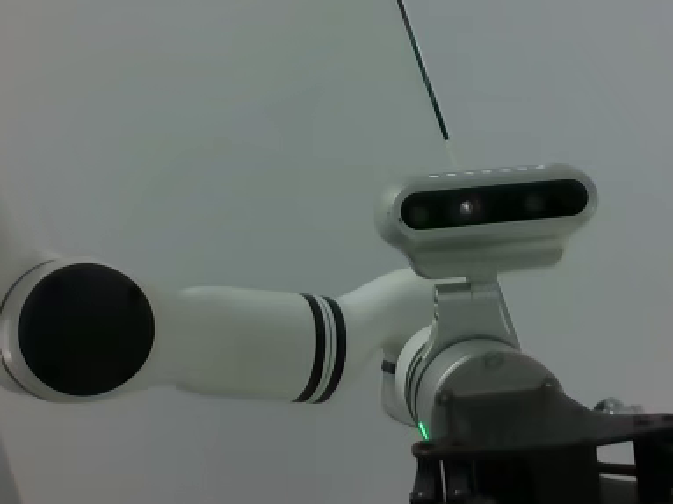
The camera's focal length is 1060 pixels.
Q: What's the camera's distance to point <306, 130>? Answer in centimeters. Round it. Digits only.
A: 79
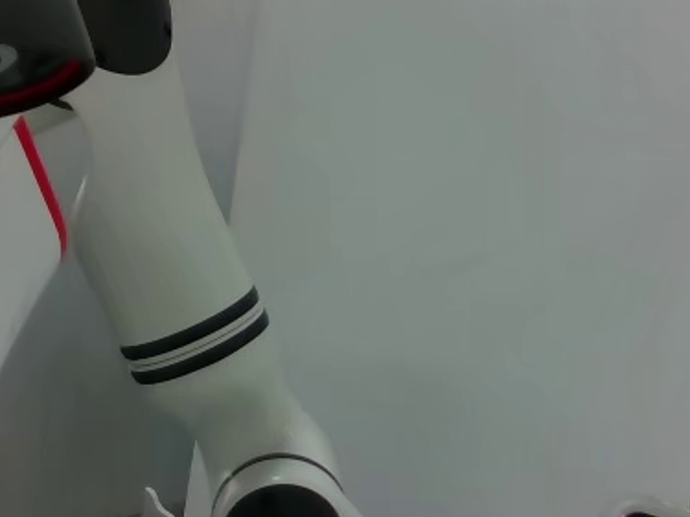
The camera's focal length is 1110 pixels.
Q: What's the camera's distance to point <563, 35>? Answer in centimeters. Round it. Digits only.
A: 80
